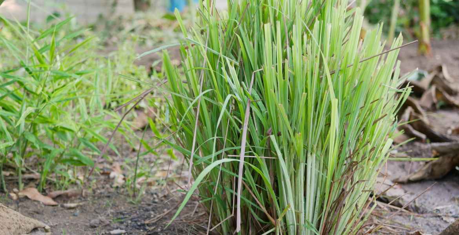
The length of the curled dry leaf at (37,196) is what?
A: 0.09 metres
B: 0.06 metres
A
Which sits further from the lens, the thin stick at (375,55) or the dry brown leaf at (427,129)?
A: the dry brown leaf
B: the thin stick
A
